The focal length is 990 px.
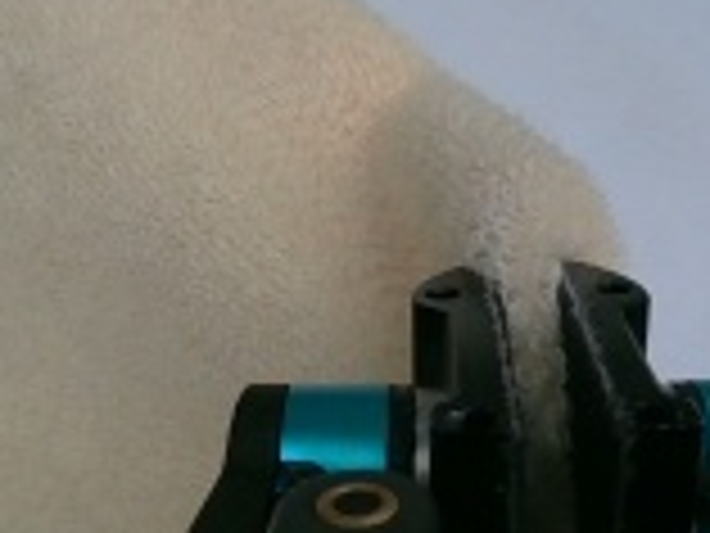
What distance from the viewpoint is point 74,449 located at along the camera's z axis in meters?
0.20

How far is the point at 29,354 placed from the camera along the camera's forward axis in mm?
211

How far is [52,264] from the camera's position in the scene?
0.22m

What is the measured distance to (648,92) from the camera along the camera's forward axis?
10.15 inches

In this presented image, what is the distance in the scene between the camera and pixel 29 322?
21.3cm

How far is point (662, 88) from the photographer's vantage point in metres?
0.26

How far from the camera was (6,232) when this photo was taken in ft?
0.72

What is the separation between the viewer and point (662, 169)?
24.4 centimetres

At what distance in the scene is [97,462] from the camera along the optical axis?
199 millimetres
